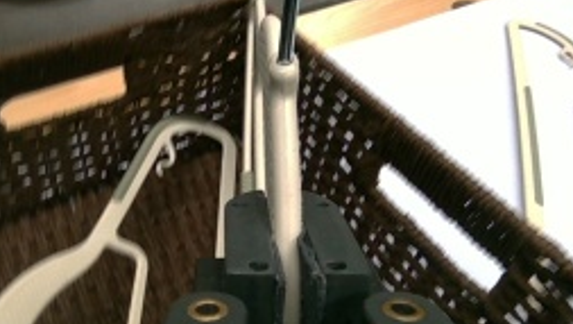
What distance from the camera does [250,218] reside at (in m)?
0.098

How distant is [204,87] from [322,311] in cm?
29.1

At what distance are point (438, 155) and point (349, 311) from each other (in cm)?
16.4

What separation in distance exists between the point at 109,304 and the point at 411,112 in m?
0.304

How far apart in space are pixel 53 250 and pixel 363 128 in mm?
207

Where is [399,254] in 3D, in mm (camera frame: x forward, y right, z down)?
(272, 60, 51)

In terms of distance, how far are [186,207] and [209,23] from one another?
123mm

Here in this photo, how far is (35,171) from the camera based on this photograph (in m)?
0.304

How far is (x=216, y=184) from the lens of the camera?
356 millimetres

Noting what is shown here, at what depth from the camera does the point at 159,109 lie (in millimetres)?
340

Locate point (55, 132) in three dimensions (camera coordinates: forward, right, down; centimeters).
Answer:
(29.9, -14.6, -1.9)

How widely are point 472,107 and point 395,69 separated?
0.263 ft

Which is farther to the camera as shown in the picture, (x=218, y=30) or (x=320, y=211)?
(x=218, y=30)

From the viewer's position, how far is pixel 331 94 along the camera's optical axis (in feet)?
0.917

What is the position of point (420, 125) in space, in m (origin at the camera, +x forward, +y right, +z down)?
(0.441, 0.112, -0.030)

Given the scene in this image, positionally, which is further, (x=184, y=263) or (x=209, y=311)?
(x=184, y=263)

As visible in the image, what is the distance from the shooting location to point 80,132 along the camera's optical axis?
0.310 metres

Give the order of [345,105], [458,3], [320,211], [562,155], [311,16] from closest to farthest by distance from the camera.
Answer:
[320,211], [345,105], [562,155], [311,16], [458,3]

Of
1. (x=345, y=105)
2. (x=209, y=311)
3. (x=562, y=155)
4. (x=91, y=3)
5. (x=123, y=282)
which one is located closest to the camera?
(x=209, y=311)

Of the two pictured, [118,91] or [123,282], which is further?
[118,91]

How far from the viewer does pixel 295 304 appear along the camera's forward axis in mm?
87

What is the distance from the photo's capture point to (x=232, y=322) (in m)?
0.067

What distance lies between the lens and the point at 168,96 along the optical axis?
0.337 metres
